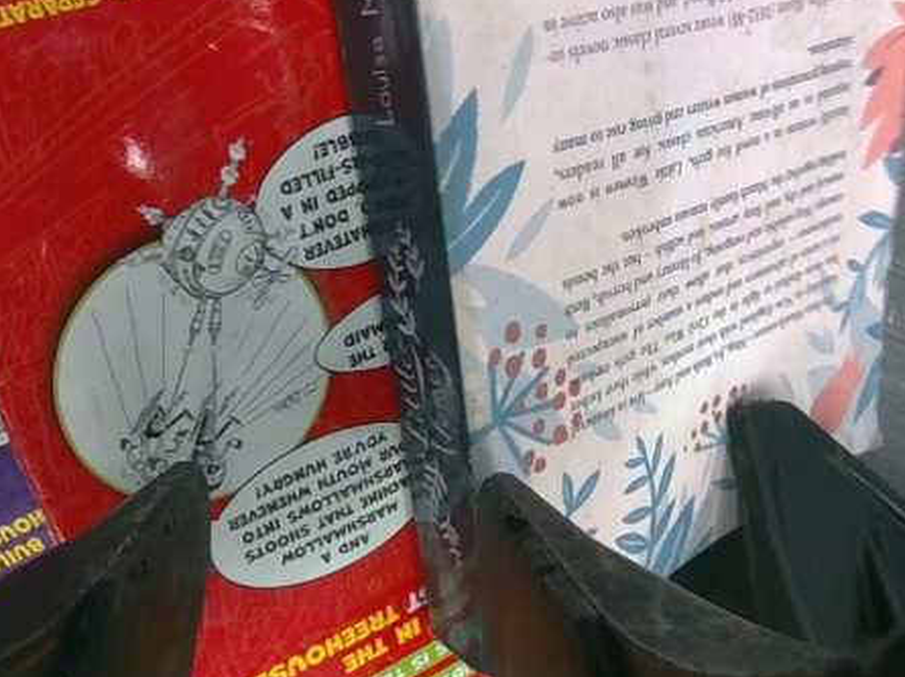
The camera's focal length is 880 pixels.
1. If the pale floral book near (666, 31) tows the red book near (90, 37) behind it, which way is the pair heading in the image, left or right?
Right.
2. Which side of the red book near (90, 37) is the inner side, facing the pale floral book near (666, 31), in the image, right or left?
Right.
